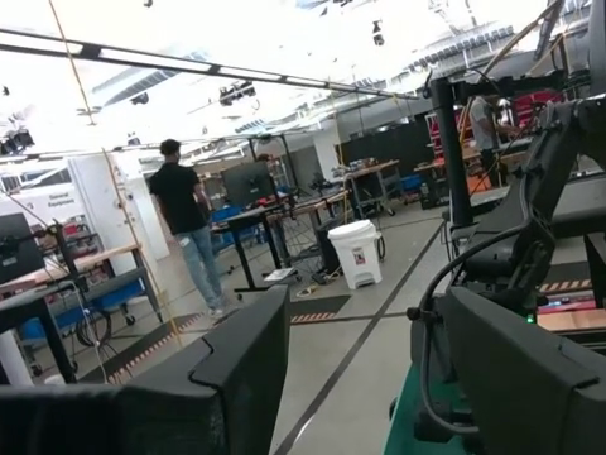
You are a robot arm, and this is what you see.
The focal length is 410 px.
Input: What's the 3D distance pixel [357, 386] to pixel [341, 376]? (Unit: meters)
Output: Looks like 0.185 meters.
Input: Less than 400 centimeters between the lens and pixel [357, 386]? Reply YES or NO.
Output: YES
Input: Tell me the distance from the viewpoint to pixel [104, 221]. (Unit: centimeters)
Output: 521.2 centimeters, roughly.
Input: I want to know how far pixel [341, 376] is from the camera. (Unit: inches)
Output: Depth: 98.2 inches.
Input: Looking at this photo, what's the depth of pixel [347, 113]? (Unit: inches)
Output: 233.6 inches from the camera.
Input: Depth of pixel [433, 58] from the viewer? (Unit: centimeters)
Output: It's 543.7 centimeters away.
